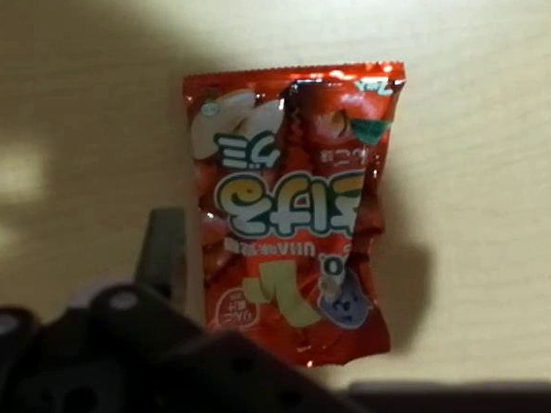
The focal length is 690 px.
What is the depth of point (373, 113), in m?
0.317
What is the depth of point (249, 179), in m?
0.330
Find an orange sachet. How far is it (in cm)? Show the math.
Location: (290, 213)
Endpoints: (292, 67), (310, 367)
Apparent span = sqrt((310 - 292)^2 + (367 - 67)^2) = 301 px
Actual span ≈ 15.1 cm
Distance from the camera = focal length * actual span / apparent span = 690 * 15.1 / 301 = 34.6 cm
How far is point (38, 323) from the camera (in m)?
0.110
